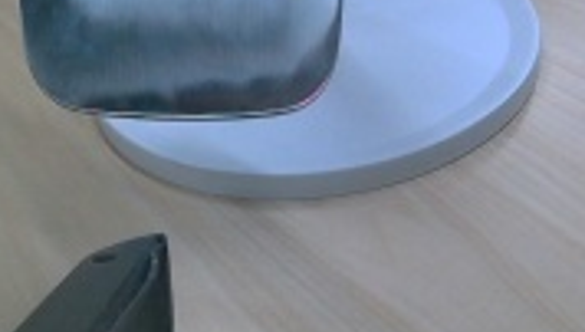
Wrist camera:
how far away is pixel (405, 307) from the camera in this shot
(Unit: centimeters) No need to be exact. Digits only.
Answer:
22
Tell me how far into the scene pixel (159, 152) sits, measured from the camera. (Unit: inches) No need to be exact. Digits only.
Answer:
11
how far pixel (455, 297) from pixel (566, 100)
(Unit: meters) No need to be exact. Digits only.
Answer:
0.12
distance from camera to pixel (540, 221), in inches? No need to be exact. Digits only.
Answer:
10
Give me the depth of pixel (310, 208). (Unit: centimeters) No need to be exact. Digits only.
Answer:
26
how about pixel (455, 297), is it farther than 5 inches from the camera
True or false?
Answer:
True.
